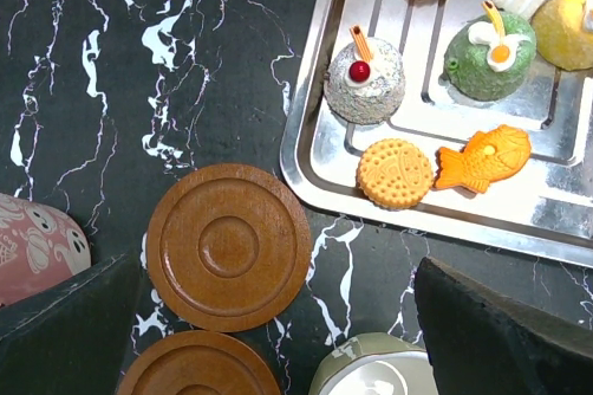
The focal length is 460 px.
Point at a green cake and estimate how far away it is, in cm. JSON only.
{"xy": [490, 56], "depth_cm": 28.2}
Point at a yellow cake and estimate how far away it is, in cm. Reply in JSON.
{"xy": [579, 26], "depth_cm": 28.6}
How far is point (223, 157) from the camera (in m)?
0.32
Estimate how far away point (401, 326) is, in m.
0.30
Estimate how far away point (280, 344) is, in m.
0.30
